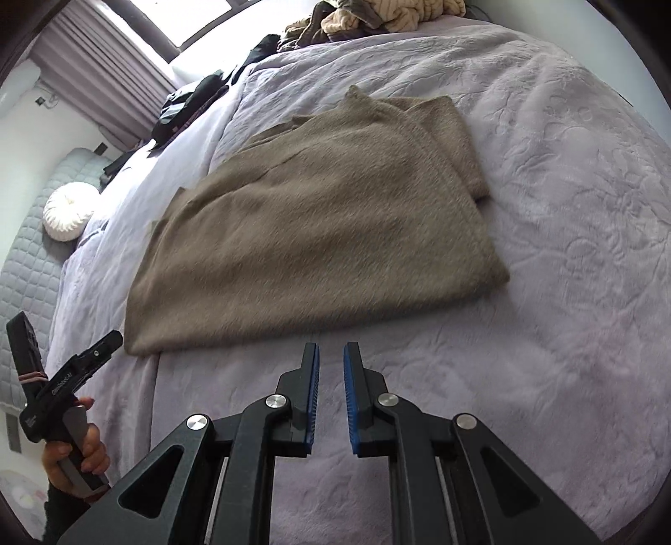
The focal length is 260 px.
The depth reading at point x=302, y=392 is 9 centimeters.
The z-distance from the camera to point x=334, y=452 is 13 centimeters.
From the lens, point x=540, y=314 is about 11 centimeters away.
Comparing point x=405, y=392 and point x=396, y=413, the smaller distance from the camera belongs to point x=396, y=413.
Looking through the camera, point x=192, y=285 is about 25 centimeters away.
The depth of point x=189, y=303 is 24 centimeters.
